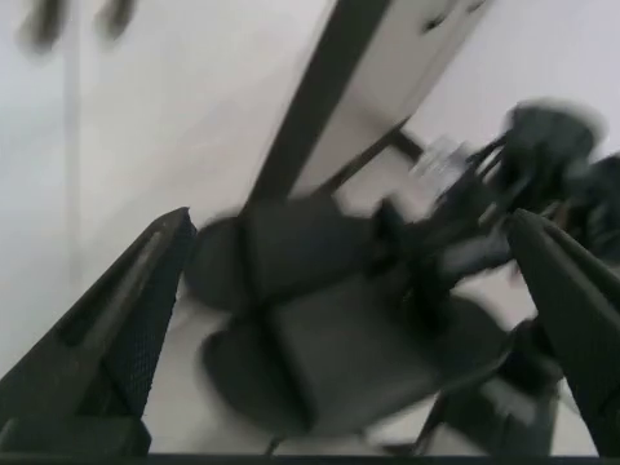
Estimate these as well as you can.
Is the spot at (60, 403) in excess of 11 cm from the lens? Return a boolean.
False
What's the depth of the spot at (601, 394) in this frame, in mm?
Depth: 82 mm.
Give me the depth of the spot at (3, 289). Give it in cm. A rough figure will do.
Maybe 22 cm.
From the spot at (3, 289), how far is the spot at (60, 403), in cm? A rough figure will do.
Just about 19 cm.
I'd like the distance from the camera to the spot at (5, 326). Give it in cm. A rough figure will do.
Roughly 23 cm from the viewpoint.
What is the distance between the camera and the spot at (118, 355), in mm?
80 mm or so.
